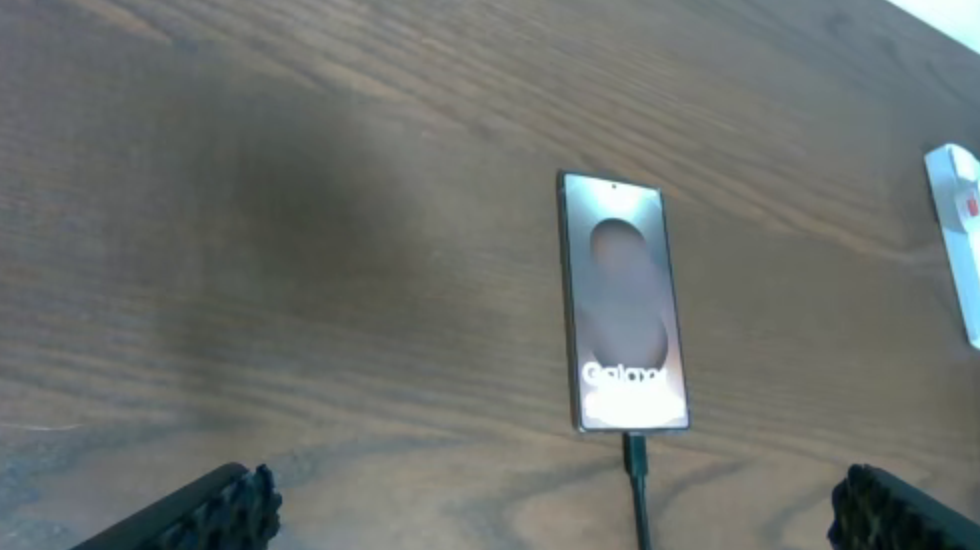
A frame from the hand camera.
camera range to the phone: 0.412 m
the phone maximum length: 0.159 m
